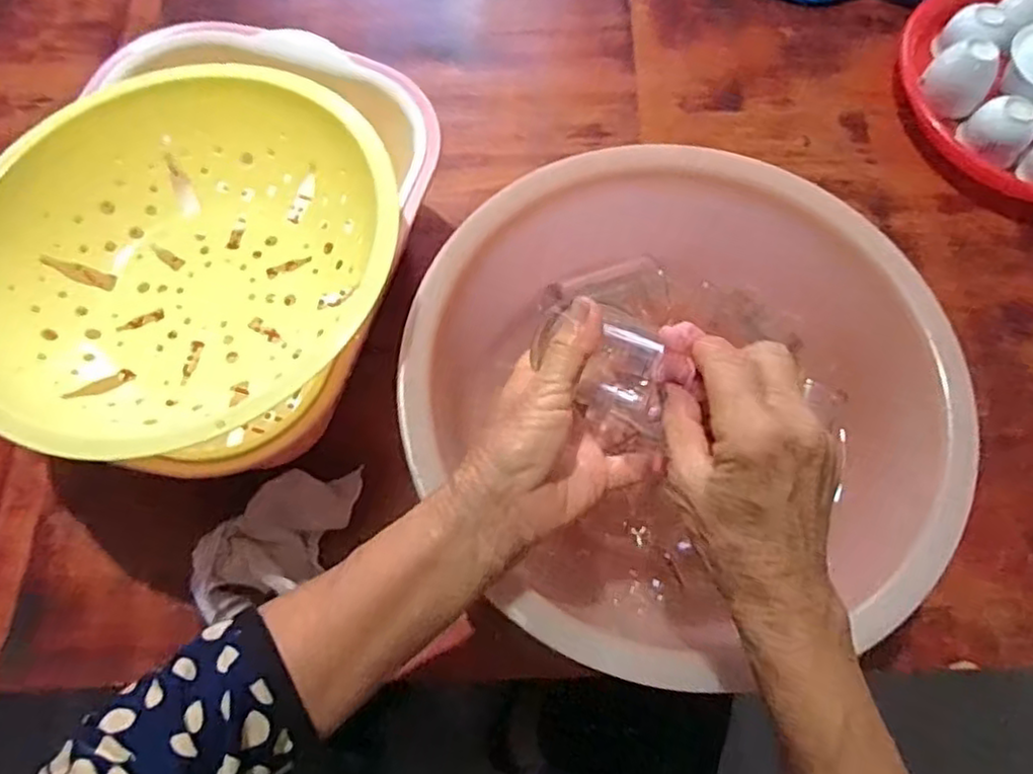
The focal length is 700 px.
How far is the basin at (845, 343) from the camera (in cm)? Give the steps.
Endpoints: (398, 416), (978, 416)
Actual size ≈ 37.5 cm
Size in the image = 978 − 398 = 580 px
Distance = focal length × actual size ÷ size in the image = 700 × 37.5 ÷ 580 = 45.3 cm
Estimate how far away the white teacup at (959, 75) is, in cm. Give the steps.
Endpoints: (920, 78), (996, 78)
Actual size ≈ 6.6 cm
Size in the image = 996 − 920 = 76 px
Distance = focal length × actual size ÷ size in the image = 700 × 6.6 ÷ 76 = 60.8 cm
